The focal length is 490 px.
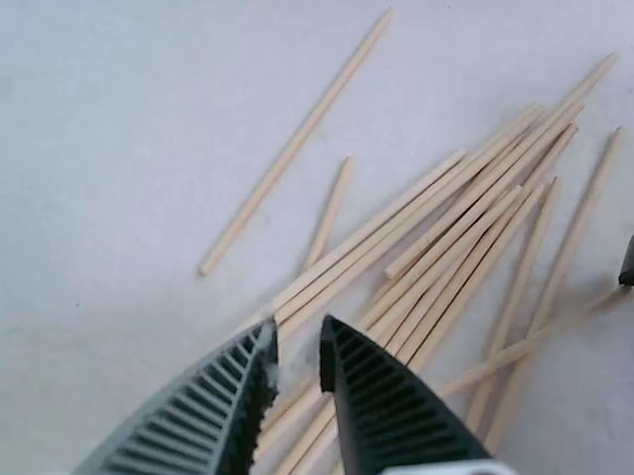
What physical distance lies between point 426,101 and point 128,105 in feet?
0.50

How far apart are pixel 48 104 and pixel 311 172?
142 millimetres

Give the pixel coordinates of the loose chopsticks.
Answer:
(469, 225)

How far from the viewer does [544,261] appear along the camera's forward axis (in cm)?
23.5

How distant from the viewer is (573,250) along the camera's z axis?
0.770 ft

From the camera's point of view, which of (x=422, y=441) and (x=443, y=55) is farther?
(x=443, y=55)

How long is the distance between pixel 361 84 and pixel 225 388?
7.61 inches

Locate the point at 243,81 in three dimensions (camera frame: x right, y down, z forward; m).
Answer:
(-0.039, -0.082, 0.256)

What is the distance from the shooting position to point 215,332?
0.694ft

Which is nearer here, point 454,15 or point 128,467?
point 128,467

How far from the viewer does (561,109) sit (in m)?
0.26

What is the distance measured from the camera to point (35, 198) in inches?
9.05

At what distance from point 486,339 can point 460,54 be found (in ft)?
0.49

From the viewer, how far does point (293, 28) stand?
10.48 inches

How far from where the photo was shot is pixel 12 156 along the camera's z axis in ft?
0.78

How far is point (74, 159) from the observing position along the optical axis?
0.785ft

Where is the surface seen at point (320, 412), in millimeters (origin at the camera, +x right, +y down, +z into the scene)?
(1, 70, 198)
